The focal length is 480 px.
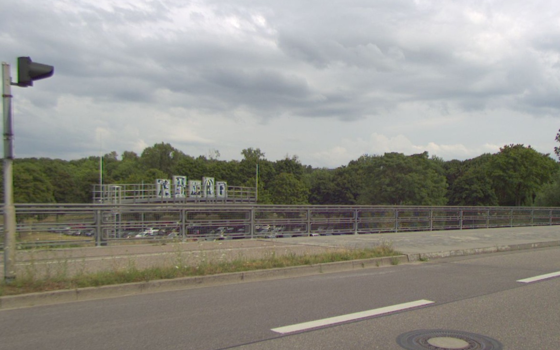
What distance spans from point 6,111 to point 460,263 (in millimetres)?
10004

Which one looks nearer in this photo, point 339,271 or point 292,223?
point 339,271

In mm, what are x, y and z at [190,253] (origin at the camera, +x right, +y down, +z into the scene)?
(-2071, 1778, 11206)

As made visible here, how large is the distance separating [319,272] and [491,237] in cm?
980

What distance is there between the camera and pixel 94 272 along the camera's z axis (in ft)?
27.9

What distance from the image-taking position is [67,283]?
787 centimetres

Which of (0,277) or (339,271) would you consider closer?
(0,277)

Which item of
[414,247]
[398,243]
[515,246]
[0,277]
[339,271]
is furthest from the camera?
[515,246]

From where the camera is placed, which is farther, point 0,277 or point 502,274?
point 502,274

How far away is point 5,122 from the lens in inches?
303

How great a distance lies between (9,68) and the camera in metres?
7.85

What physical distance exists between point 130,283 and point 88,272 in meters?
0.80

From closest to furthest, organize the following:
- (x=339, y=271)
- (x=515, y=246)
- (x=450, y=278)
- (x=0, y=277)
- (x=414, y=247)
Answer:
(x=0, y=277)
(x=450, y=278)
(x=339, y=271)
(x=414, y=247)
(x=515, y=246)

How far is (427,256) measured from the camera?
12.6 meters

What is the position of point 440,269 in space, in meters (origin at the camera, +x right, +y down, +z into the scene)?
(3.74, 2.10, 10.73)

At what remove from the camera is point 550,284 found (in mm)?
8476

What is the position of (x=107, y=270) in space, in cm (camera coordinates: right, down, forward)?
(-307, 165, 871)

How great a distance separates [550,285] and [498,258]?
4231mm

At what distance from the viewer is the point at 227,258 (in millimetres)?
9747

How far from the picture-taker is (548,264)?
1122 cm

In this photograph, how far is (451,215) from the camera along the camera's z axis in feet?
67.6

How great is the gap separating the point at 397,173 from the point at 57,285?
74691 mm

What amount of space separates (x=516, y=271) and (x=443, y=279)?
219cm
